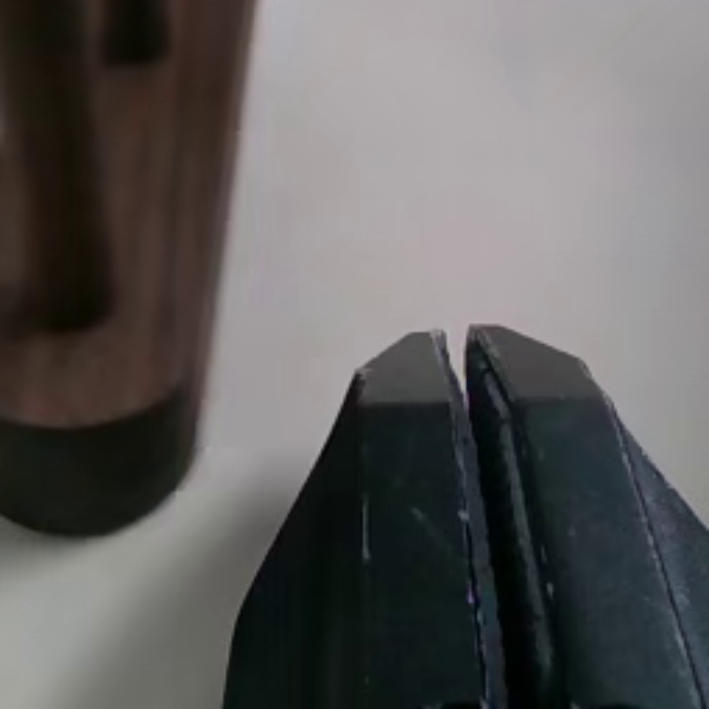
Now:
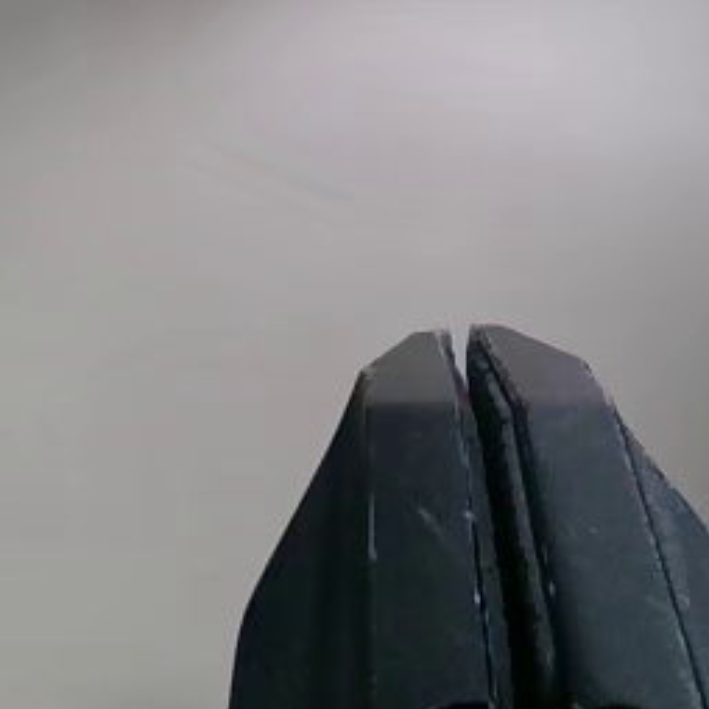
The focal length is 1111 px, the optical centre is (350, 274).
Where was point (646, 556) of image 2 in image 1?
on the gripper
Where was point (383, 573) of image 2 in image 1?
on the gripper
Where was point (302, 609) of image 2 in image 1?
on the gripper
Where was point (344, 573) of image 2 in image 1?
on the gripper
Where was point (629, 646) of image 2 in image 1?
on the gripper
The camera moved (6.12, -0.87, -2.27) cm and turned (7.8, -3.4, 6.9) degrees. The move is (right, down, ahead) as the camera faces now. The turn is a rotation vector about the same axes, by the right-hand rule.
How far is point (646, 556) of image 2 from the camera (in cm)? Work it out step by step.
In image 1: it moves with the camera, so can't triangulate
Depth by eye ~ 6.8 cm
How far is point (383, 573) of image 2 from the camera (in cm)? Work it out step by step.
In image 1: it moves with the camera, so can't triangulate
Depth by eye ~ 6.6 cm
